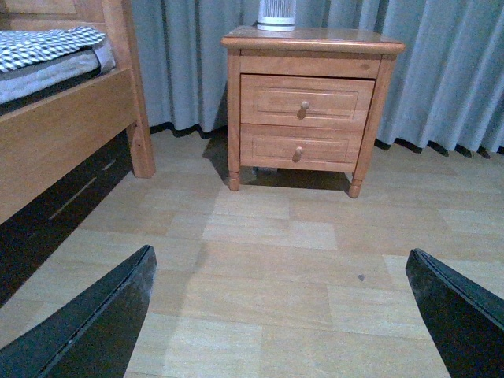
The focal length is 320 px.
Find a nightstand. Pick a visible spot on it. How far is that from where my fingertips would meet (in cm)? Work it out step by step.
Where the fingertips would meet: pixel (279, 259), depth: about 10.2 cm
Nightstand: pixel (307, 88), depth: about 87.5 cm
Forward = object depth - fingertip depth = 87.5 - 10.2 = 77.3 cm
Right of the fingertips: about 14.7 cm
Down from the fingertips: about -31.4 cm
Distance = sqrt(forward^2 + right^2 + down^2) = sqrt(77.3^2 + 14.7^2 + (-31.4)^2) = 84.7 cm
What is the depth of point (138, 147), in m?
1.056
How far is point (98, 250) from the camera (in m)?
0.815
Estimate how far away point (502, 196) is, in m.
1.100
